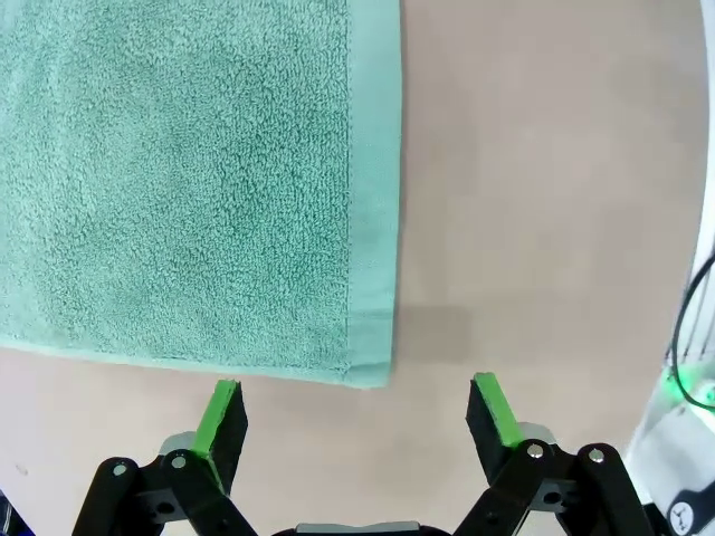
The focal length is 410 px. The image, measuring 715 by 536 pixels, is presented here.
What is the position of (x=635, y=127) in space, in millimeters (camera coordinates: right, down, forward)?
(118, -62, 134)

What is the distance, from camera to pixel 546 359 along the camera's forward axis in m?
0.17

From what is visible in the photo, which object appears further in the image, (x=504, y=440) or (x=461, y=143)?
(x=461, y=143)

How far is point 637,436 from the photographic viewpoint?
358 mm

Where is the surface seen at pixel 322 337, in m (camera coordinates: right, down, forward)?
(-0.015, 0.028, 0.178)

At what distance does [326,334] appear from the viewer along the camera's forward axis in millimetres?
177

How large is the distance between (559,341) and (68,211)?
0.805ft

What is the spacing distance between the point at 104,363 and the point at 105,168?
110mm

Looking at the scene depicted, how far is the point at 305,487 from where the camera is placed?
0.710ft

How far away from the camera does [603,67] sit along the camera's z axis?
0.417 ft

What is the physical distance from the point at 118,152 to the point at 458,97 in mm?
144

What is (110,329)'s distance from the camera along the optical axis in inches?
7.33

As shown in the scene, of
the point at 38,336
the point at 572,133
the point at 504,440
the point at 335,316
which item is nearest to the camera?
the point at 504,440

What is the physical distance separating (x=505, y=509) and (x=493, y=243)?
0.11 metres

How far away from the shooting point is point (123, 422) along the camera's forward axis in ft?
0.69

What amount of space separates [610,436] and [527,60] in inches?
8.02

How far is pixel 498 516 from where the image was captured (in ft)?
0.24

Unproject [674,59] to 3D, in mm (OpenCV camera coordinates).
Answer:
(141, -96, 120)

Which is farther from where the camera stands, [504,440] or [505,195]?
[505,195]

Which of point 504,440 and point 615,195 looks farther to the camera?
point 615,195

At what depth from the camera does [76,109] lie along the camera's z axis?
145 millimetres

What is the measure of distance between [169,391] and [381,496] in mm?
136

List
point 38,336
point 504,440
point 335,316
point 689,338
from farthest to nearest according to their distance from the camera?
point 689,338
point 38,336
point 335,316
point 504,440
